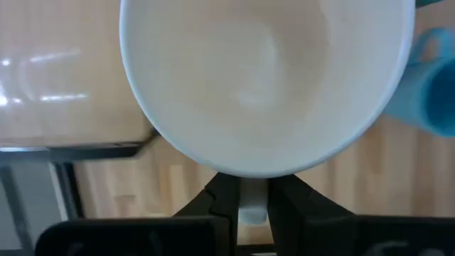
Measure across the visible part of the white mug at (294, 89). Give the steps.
True size ≈ 8.0 cm
Edge pixels: (132, 89), (394, 89)
Size in pixels = 394 − 132 = 262 px
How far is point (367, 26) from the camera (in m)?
0.073
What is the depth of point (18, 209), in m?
0.393
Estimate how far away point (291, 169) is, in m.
0.076
